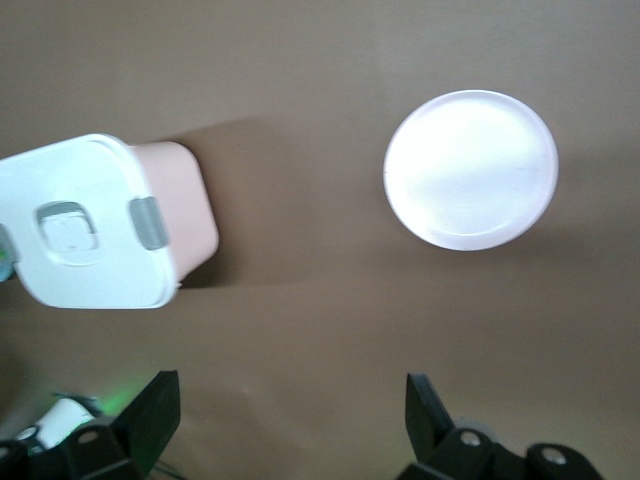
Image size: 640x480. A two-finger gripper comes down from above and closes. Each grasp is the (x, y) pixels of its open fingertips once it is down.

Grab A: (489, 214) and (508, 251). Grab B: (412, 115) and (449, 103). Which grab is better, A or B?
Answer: A

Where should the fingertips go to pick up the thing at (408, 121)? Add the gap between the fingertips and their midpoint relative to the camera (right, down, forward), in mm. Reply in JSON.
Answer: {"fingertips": [[421, 92], [439, 125]], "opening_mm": 43, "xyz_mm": [124, -153, 444]}

